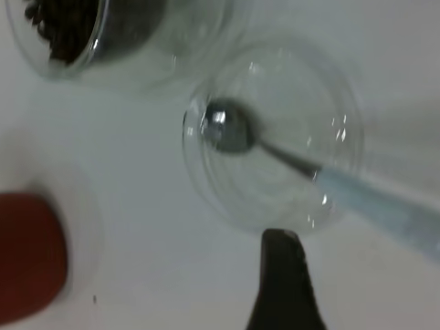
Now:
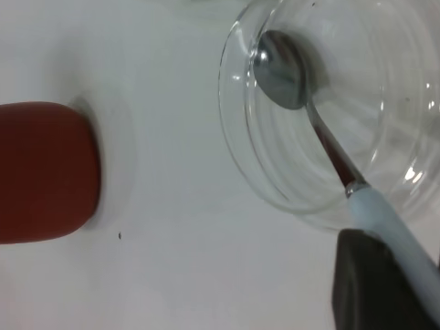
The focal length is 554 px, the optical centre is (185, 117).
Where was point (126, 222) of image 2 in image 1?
[99, 285]
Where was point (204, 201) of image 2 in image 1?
[175, 245]
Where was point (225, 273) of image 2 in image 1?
[202, 300]
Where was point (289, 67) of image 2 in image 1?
[233, 123]
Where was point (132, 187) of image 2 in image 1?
[102, 251]
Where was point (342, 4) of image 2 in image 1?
[264, 74]
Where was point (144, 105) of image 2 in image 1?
[106, 176]
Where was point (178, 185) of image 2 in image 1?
[148, 237]
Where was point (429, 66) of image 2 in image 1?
[331, 108]
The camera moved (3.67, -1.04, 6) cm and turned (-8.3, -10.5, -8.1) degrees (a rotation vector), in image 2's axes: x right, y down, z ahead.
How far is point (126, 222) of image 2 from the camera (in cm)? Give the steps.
Same point in image 1: (99, 285)
Lens distortion: small
Without the rotation = (99, 285) rotated by (8.3, 10.5, 8.1) degrees = (186, 193)
Disparity in x = 186 - 126 = 60 px
Pixels from centre = 186 - 185 = 1 px
Depth = (focal length * move right - pixels from centre * move ahead) / disparity = (554 * 3.67 - 1 * 6) / 60 = (2033.18 - 6) / 60 = 2027.18 / 60 = 33.8 cm
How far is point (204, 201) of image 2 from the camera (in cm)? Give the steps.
Same point in image 1: (175, 245)
Lens distortion: small
Without the rotation = (175, 245) rotated by (8.3, 10.5, 8.1) degrees = (264, 168)
Disparity in x = 264 - 204 = 60 px
Pixels from centre = 264 - 185 = 79 px
Depth = (focal length * move right - pixels from centre * move ahead) / disparity = (554 * 3.67 - 79 * 6) / 60 = (2033.18 - 474) / 60 = 1559.18 / 60 = 26.0 cm
